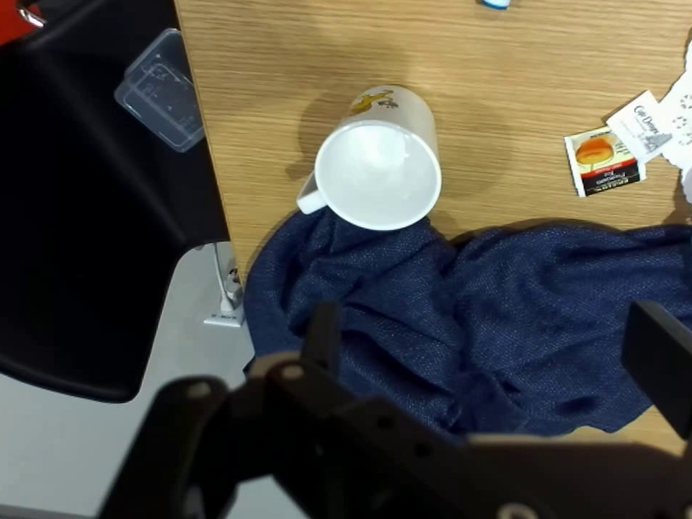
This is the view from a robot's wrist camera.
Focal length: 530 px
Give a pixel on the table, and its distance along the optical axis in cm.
(564, 58), 39.4 centimeters
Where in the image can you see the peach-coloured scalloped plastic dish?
No peach-coloured scalloped plastic dish in this image.
